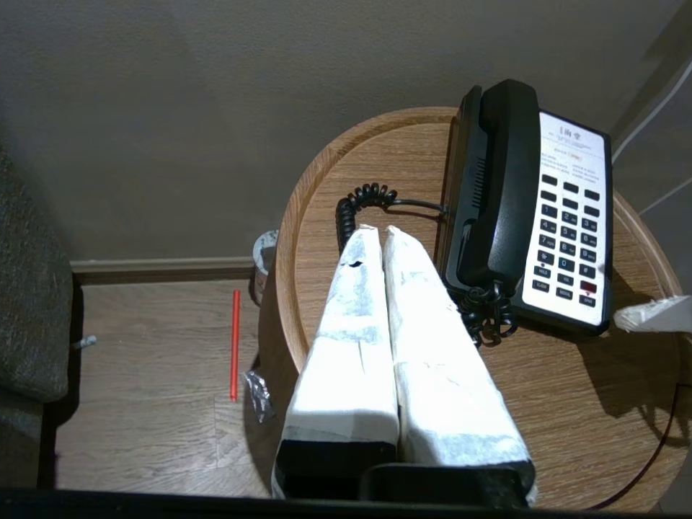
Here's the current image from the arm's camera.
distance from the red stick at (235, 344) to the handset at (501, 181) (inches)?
28.6 in
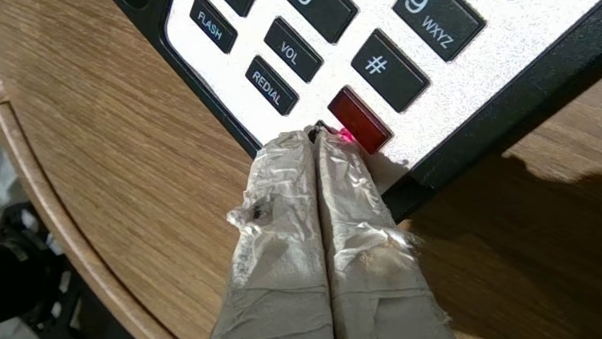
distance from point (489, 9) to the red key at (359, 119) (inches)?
1.4 in
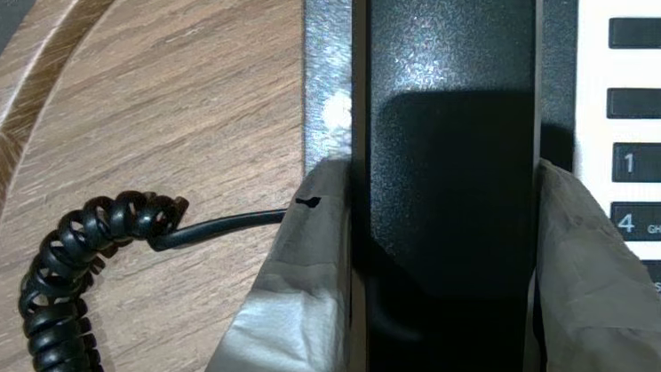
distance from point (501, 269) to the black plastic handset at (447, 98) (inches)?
1.5 in
